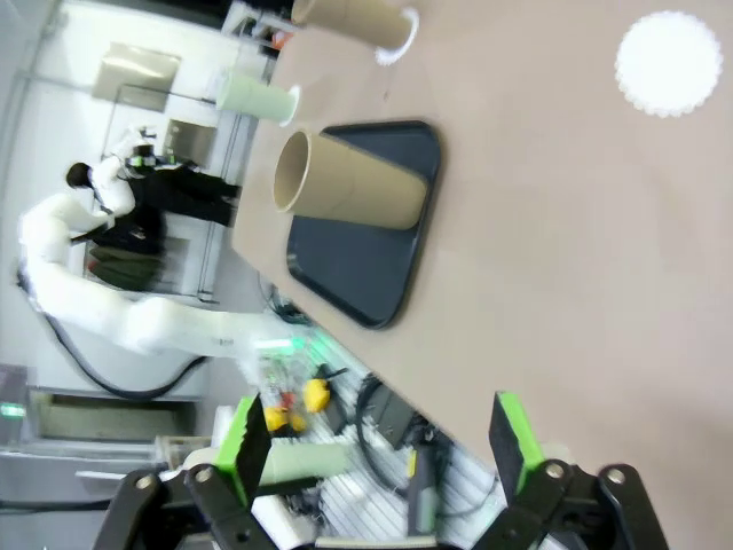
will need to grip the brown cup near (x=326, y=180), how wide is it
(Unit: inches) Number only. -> 3
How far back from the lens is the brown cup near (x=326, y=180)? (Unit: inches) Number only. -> 15
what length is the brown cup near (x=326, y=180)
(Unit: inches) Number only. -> 7
